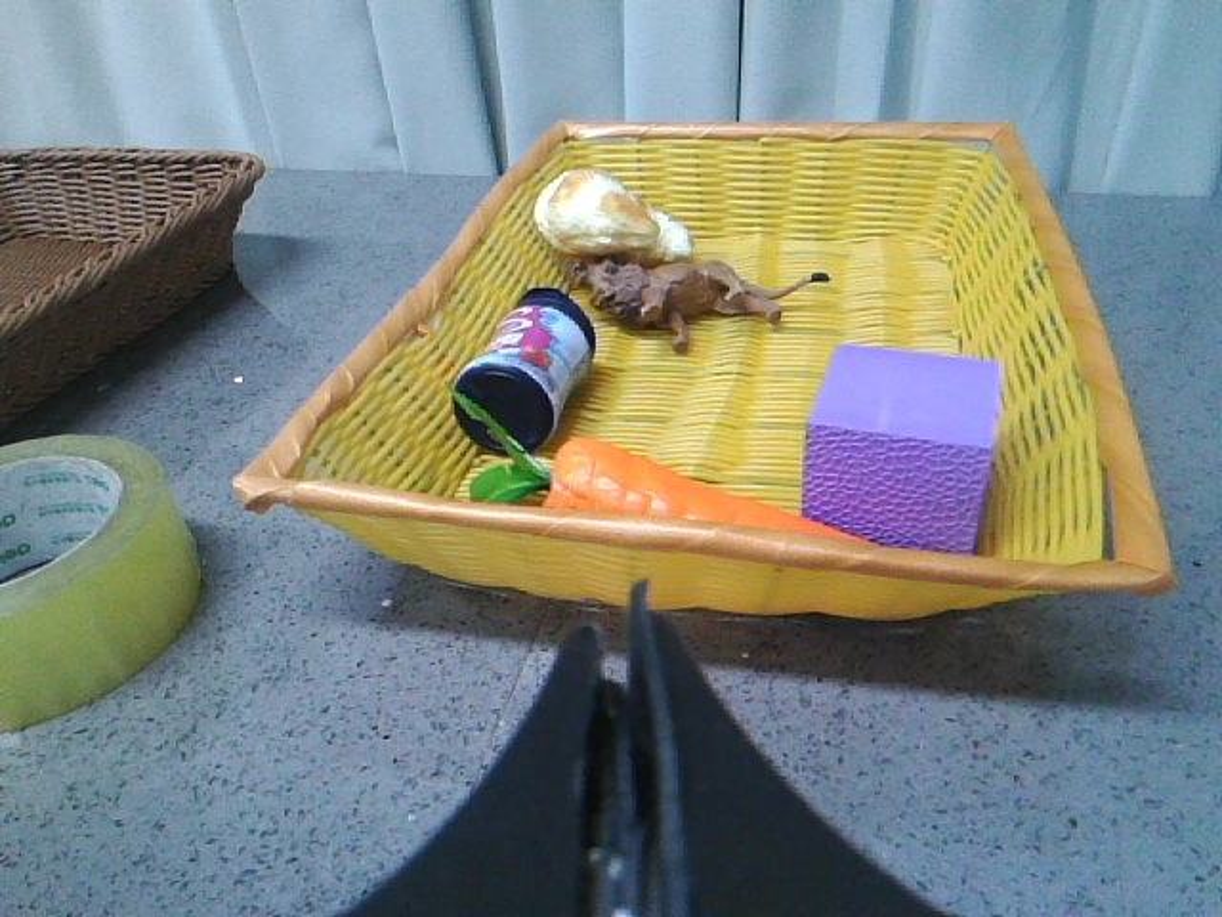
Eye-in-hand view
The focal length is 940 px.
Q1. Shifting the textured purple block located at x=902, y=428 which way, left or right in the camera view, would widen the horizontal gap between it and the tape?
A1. right

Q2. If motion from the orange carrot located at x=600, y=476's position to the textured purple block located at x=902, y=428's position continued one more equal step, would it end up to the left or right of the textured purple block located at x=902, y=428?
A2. right

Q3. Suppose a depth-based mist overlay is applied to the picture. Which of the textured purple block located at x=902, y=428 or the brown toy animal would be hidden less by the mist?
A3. the textured purple block

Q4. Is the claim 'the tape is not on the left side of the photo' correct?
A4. no

